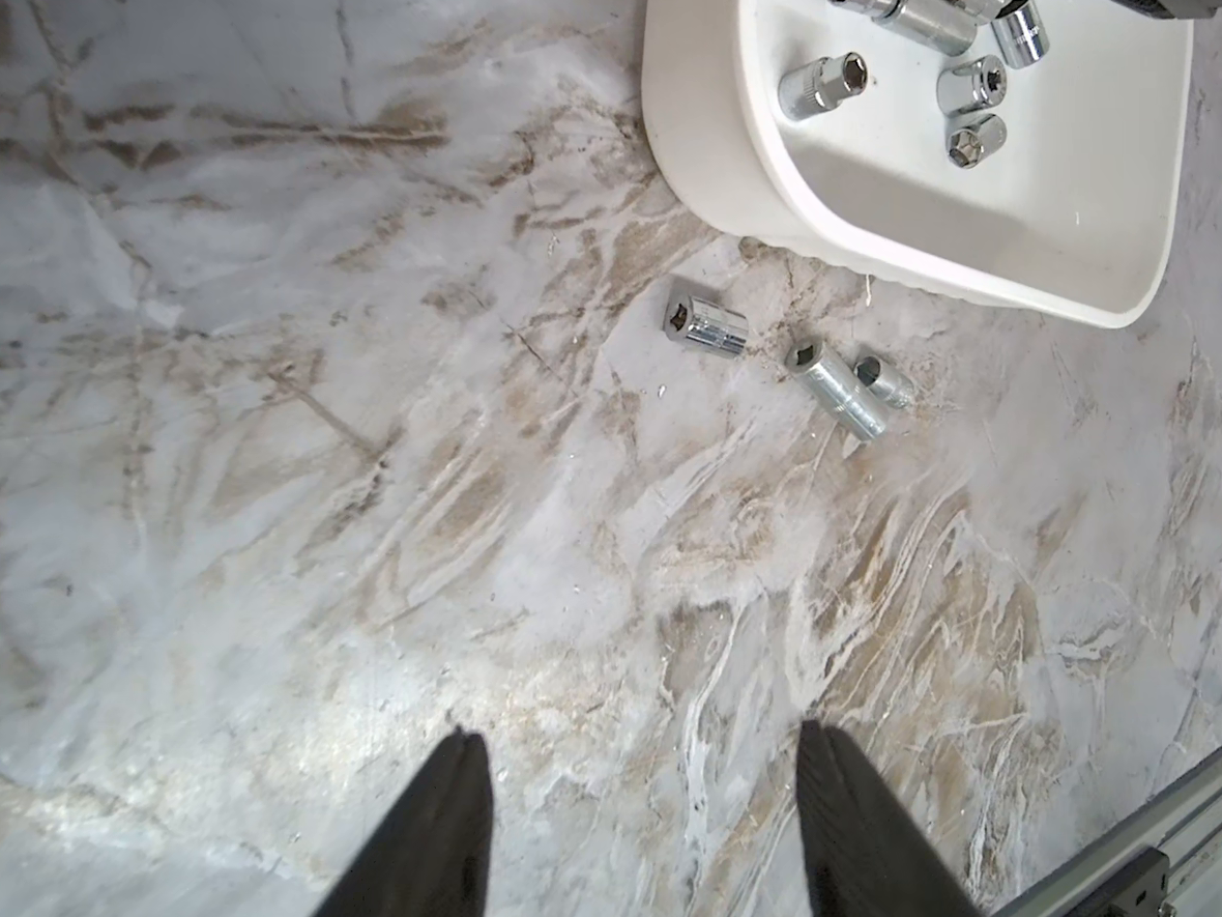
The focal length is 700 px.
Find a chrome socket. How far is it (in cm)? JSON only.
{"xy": [815, 364], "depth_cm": 25.3}
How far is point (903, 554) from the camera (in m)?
0.308
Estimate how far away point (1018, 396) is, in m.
0.353
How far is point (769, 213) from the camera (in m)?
0.192
